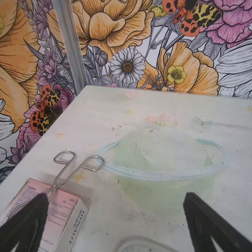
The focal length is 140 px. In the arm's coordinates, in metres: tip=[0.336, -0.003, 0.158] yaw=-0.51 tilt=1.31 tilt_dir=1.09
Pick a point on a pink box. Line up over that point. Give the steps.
Pink box: pixel (60, 209)
Going straight down, the gripper lands at: (127, 248)
Error right in the image ≈ -0.092 m
Error up in the image ≈ 0.036 m
Image right, in the arm's axes = (cos(yaw), sin(yaw)) = (cos(-0.51), sin(-0.51)) = (0.873, -0.488)
Image up, in the arm's axes = (-sin(yaw), cos(yaw)) = (0.488, 0.873)
Move = error right · image right + error up · image up = -0.092 · (0.873, -0.488) + 0.036 · (0.488, 0.873) = (-0.063, 0.076) m
Goal = tip + move = (0.336, -0.003) + (-0.063, 0.076) = (0.273, 0.073) m
Length of the move = √((-0.063)² + 0.076²) = 0.099 m
Lined up already (within 0.02 m)? 0.099 ≥ 0.02, so no
